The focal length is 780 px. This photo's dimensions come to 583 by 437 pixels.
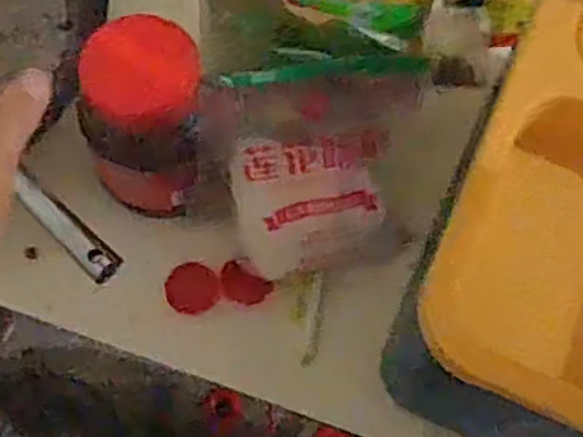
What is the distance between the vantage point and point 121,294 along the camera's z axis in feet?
1.993

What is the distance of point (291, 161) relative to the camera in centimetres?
56.0

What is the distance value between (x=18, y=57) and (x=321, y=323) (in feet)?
1.073

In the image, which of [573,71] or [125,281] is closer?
[573,71]

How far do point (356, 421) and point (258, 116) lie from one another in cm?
24.2

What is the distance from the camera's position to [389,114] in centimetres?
55.0

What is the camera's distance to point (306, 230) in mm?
590

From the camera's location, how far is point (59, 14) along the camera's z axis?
65.6cm

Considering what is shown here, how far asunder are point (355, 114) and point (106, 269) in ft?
0.659

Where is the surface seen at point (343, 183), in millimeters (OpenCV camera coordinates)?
(38, -26, 573)

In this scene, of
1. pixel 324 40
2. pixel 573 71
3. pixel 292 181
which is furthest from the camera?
pixel 292 181

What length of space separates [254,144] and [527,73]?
19.1 centimetres

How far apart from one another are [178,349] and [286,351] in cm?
8.5

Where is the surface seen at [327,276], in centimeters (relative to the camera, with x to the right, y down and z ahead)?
(2.7, 4.4, 59.7)

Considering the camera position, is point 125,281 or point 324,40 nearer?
point 324,40

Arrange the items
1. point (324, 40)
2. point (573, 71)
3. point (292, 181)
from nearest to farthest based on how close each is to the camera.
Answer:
point (573, 71), point (324, 40), point (292, 181)

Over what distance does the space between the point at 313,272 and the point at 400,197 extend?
0.088m

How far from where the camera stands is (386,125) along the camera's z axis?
553 mm

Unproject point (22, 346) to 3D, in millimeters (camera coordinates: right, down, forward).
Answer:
(-199, 94, 577)

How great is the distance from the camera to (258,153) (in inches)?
21.79

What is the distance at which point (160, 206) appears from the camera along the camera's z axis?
595mm

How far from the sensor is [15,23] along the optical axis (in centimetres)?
65.3
